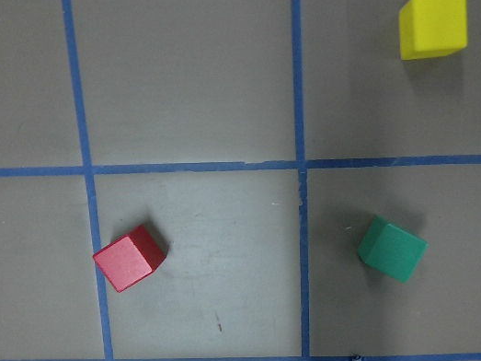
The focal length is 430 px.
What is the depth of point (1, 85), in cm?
45.9
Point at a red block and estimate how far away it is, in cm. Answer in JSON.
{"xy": [134, 256], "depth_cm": 44.4}
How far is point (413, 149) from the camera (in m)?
0.47
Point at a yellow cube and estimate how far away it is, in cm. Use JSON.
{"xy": [432, 23], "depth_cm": 39.7}
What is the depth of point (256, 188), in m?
0.48
